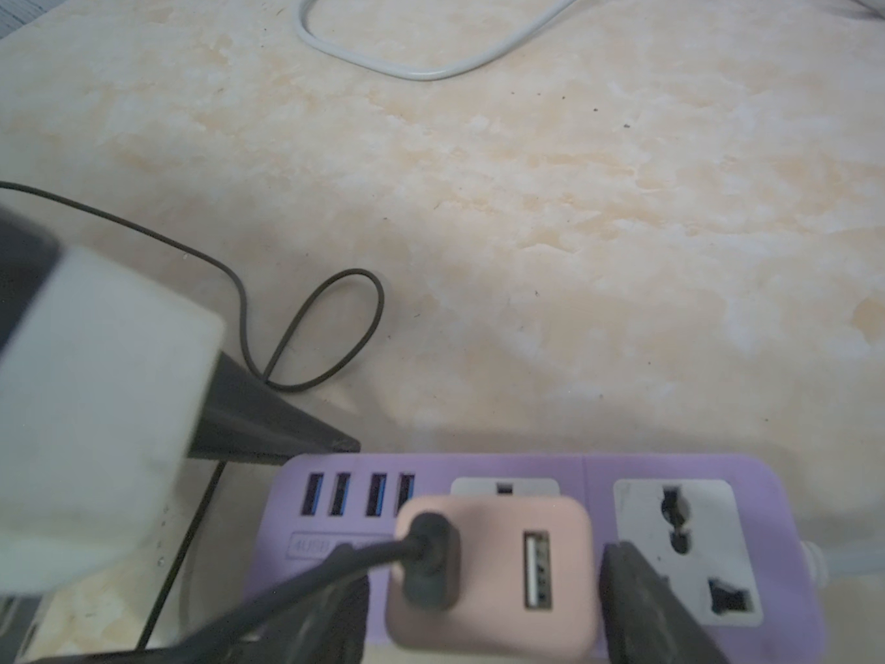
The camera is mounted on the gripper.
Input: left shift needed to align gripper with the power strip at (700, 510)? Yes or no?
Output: No.
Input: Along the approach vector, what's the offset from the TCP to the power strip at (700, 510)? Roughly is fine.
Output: Around 15 mm.
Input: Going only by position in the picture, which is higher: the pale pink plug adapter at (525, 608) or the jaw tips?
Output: The jaw tips.
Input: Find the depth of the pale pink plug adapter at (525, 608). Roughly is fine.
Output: Around 76 mm.
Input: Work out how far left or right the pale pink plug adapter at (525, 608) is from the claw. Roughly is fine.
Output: 7 mm to the right.
